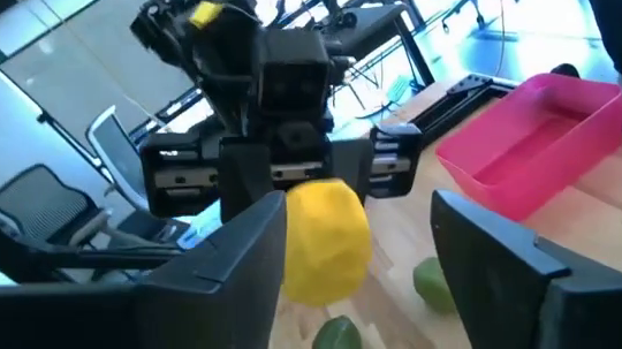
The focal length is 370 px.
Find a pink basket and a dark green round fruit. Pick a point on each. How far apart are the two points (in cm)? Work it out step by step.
Pink basket: pixel (520, 153), depth ≈ 49.3 cm
Dark green round fruit: pixel (430, 281), depth ≈ 37.1 cm
Difference in the image plane ≈ 19.6 cm
Depth difference = 49.3 - 37.1 = 12.2 cm
Distance = √(difference in the image plane² + depth difference²) = √(19.6² + 12.2²) = 23.1 cm
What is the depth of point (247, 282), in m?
0.066
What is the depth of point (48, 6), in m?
3.006
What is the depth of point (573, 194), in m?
0.401
